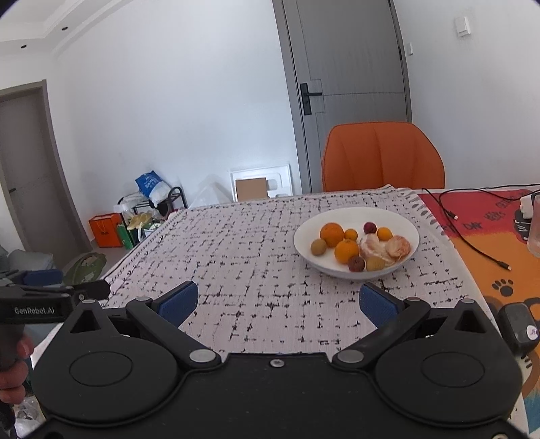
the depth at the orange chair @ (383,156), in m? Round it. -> Approx. 0.87 m
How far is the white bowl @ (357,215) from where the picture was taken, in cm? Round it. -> Approx. 47 cm
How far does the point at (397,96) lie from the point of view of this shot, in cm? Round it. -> Approx. 152 cm
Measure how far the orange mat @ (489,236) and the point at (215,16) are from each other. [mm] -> Approx. 2089 mm
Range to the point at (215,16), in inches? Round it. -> Approx. 55 in
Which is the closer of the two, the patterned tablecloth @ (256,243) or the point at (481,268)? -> The point at (481,268)
